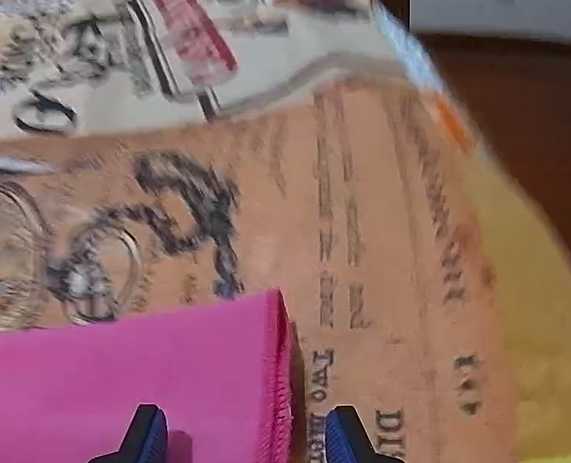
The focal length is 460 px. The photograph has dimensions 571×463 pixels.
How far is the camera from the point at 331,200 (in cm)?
20.0

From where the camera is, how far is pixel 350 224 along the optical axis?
19.2cm

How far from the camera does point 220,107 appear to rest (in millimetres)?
284

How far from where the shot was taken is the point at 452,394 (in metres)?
0.143

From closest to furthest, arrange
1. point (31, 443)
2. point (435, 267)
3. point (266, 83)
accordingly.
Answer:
point (31, 443), point (435, 267), point (266, 83)

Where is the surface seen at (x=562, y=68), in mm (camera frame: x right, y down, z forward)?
(1046, -655, 1442)

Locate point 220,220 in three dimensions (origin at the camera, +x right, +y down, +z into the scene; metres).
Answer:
(-0.028, -0.005, 0.201)

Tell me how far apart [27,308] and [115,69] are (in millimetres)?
230

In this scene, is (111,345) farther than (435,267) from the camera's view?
No

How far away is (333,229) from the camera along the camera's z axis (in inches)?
7.51

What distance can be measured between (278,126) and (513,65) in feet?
5.113

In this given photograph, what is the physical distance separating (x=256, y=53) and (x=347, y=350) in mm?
238

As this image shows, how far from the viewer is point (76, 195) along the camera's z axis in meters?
0.222

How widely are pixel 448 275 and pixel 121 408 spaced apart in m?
0.131

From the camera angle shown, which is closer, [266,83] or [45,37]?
[266,83]

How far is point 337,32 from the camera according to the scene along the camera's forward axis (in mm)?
327

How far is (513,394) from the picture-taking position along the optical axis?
144mm

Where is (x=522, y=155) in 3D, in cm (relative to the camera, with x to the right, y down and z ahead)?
(63.2, -22.4, 110.6)

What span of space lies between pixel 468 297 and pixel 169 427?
0.120 m

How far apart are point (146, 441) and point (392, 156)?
0.170m

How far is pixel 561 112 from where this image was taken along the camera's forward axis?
4.093 ft

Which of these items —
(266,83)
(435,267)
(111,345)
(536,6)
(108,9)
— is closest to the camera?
(111,345)

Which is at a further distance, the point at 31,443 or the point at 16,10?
the point at 16,10
